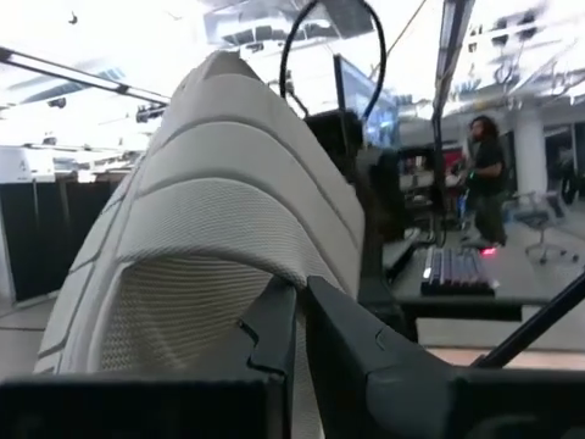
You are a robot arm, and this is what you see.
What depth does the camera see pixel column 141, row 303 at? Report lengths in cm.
10.8 centimeters
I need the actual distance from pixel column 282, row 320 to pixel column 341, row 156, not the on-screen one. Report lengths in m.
0.288 meters
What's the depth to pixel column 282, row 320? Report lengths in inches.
3.0 inches
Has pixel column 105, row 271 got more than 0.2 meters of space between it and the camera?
No
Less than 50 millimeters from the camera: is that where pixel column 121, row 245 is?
No
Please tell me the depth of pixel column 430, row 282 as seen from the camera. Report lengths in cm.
94.6 centimeters
